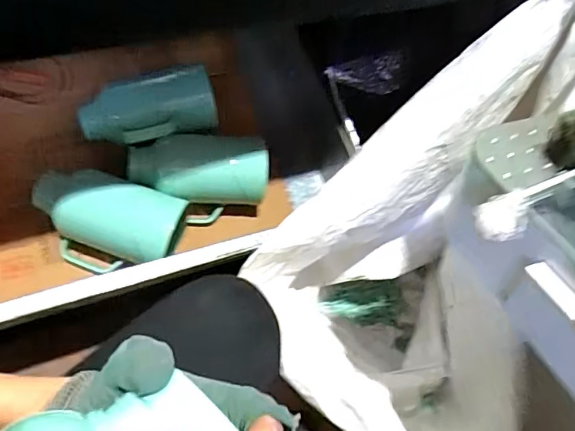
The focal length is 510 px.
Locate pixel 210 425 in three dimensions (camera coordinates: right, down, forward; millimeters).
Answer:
(-34, 92, 222)

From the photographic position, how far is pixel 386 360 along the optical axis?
41.94 inches

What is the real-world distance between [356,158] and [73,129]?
55.3 centimetres

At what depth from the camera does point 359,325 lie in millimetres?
1209

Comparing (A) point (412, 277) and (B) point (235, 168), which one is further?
(A) point (412, 277)

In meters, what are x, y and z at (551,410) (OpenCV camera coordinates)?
(0.414, 0.306, 0.793)

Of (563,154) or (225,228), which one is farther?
(225,228)

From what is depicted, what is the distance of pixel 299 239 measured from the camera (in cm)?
77.9

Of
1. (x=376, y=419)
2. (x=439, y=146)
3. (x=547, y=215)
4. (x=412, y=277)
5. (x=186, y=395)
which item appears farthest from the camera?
(x=412, y=277)

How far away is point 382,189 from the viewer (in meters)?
0.795

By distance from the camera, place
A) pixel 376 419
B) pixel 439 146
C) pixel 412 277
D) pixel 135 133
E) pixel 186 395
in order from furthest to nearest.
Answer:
pixel 412 277 → pixel 135 133 → pixel 439 146 → pixel 376 419 → pixel 186 395

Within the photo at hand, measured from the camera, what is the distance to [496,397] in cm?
74.2

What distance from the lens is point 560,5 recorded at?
0.794 m

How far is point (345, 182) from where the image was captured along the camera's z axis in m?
0.796

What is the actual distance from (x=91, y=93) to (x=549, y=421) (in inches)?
39.51

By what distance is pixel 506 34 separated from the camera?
2.627 feet

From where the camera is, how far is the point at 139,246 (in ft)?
2.808

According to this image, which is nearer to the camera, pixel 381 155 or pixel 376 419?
pixel 376 419

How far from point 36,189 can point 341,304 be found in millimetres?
711

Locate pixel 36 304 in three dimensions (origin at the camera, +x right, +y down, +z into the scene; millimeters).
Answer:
(-359, 127, 724)

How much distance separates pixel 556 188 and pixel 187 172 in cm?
62.2

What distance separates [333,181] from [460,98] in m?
0.240

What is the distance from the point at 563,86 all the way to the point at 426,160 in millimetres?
279
